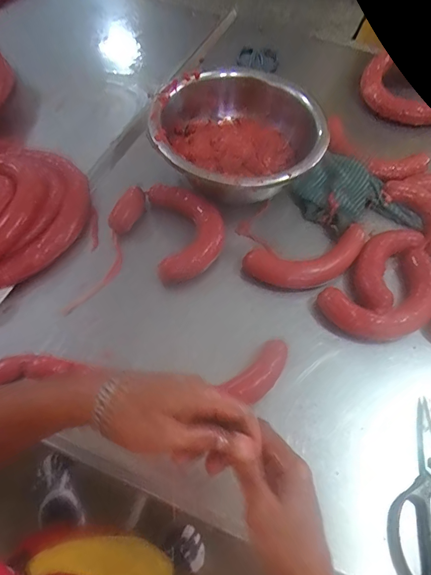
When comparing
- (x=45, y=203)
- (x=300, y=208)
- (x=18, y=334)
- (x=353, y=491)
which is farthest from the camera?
(x=300, y=208)

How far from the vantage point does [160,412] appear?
288mm

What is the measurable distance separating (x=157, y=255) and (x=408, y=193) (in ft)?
1.42

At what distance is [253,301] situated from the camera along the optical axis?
573 millimetres

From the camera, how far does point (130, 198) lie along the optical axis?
0.63 metres

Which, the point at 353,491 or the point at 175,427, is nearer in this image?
the point at 175,427

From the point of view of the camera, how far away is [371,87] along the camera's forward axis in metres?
0.79

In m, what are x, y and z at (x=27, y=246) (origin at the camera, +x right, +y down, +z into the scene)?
(-0.278, -0.061, 0.571)

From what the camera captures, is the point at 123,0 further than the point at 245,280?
Yes

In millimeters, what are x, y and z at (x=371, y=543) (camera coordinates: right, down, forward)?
(172, 283, 427)

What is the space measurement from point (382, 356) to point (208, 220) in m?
0.32

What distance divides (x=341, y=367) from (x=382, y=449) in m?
0.11

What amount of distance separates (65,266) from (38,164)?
7.88 inches

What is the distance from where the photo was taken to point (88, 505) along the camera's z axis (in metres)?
1.11

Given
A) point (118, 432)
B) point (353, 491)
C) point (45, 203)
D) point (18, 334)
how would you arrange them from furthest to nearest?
point (45, 203)
point (18, 334)
point (353, 491)
point (118, 432)

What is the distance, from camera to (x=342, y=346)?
549 mm

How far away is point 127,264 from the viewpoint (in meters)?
0.59

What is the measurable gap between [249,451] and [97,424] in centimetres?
11.5

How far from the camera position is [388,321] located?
20.80 inches

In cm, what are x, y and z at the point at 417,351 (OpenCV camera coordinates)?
(28.7, 9.1, 54.8)

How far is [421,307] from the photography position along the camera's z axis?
549 millimetres

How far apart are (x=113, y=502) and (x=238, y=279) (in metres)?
0.86

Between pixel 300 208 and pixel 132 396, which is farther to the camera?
pixel 300 208
